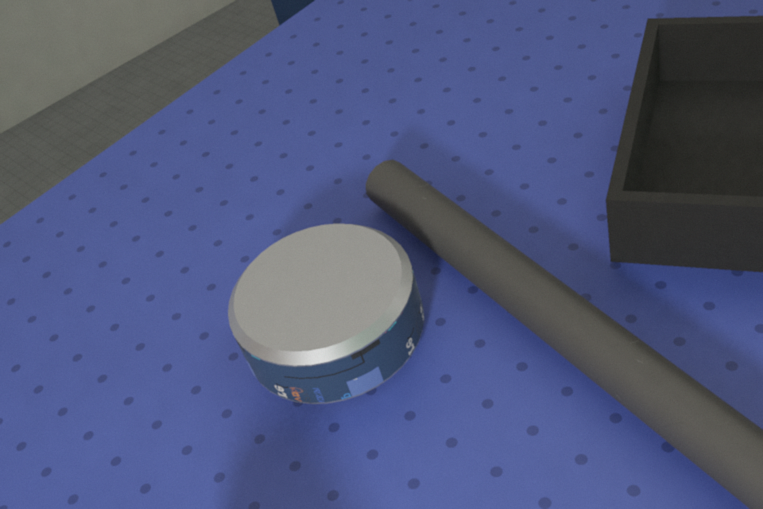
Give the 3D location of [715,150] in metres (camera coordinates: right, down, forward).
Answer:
(0.166, -0.052, 0.470)

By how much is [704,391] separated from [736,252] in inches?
3.40

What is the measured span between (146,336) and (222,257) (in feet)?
0.194

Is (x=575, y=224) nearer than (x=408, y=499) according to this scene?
No

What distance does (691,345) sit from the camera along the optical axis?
393mm

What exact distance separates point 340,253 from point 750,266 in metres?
0.180

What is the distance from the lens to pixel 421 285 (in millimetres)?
453

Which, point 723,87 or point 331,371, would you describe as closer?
point 331,371

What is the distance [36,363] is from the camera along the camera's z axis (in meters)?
0.474

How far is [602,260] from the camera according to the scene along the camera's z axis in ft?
1.438

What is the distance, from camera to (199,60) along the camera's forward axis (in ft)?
7.918

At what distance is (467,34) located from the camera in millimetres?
602

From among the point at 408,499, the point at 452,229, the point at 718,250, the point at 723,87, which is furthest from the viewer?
the point at 723,87

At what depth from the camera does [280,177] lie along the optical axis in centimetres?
53.8

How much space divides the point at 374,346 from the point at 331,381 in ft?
0.079

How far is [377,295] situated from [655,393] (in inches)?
4.78

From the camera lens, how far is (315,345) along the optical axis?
39.3 centimetres

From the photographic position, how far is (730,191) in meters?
0.448

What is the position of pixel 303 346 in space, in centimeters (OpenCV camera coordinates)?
(-3.3, 3.8, 39.4)

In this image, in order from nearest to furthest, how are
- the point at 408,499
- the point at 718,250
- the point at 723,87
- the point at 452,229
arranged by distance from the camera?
the point at 408,499, the point at 718,250, the point at 452,229, the point at 723,87

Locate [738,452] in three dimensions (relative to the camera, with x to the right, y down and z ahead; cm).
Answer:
(12.4, 6.9, 32.7)

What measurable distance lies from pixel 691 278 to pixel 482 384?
10.5 centimetres

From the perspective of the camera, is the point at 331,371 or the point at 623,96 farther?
the point at 623,96
